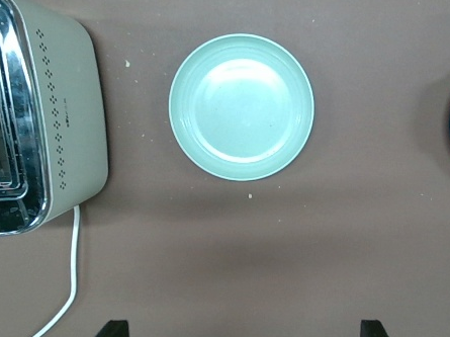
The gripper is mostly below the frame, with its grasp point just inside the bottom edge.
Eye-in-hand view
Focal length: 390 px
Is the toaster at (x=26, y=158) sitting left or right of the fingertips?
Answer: left
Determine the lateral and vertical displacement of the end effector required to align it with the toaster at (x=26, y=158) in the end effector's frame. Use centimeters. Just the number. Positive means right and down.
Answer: [-23.2, -6.4]
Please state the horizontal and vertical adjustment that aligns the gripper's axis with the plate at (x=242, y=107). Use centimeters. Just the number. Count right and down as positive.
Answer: [-3.1, -13.0]
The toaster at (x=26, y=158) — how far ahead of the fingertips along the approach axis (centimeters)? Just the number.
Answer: 22.6
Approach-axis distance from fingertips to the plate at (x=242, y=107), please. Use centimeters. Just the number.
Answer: 40.1
